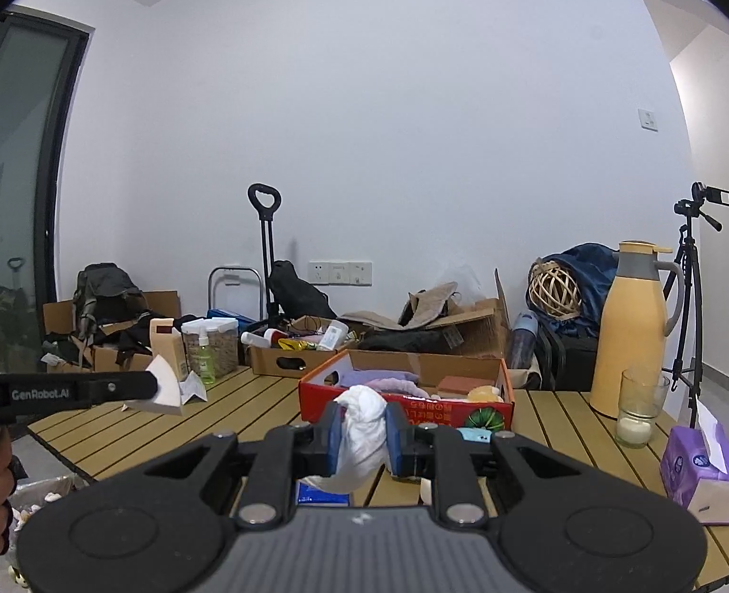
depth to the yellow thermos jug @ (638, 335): 45.6 cm
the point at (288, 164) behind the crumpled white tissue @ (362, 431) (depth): 124.0 cm
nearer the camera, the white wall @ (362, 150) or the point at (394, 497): the point at (394, 497)
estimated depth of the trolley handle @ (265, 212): 114.2 cm
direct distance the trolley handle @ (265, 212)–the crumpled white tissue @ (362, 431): 111.9 cm
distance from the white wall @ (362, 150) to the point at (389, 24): 63.5 cm
